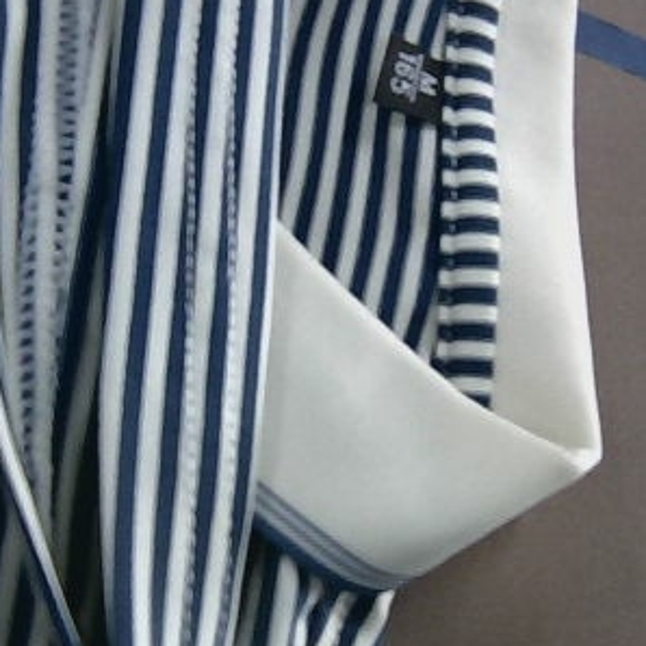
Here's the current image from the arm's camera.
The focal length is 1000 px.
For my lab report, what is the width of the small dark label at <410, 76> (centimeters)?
Close to 1 centimeter.
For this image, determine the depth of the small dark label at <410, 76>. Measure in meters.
The camera is 0.19 meters from the small dark label at <410, 76>.
